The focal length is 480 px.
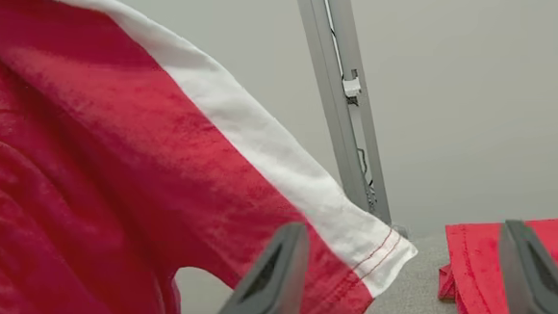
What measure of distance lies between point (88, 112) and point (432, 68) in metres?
0.547

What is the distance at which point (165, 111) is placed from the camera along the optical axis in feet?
0.745

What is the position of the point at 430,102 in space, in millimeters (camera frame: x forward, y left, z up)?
(686, -226, 82)

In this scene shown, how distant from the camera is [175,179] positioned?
0.738ft

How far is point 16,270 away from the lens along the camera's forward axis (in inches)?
8.52

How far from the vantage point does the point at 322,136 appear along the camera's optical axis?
2.432 ft

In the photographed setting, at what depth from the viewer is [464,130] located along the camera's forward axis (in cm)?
68.6

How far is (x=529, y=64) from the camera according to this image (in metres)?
0.625

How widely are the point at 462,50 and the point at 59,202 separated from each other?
0.572 m

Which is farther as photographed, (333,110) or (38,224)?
(333,110)

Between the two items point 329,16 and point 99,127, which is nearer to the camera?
point 99,127

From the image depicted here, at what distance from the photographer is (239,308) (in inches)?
3.30

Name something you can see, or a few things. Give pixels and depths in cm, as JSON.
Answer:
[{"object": "garment", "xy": [51, 145], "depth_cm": 24.0}]

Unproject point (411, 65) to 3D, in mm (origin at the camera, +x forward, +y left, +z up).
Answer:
(675, -193, 136)

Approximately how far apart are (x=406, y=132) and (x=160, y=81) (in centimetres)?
54.3

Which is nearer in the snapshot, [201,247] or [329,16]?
[201,247]

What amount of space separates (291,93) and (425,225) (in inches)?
12.08

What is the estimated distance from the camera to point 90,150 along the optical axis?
242 millimetres
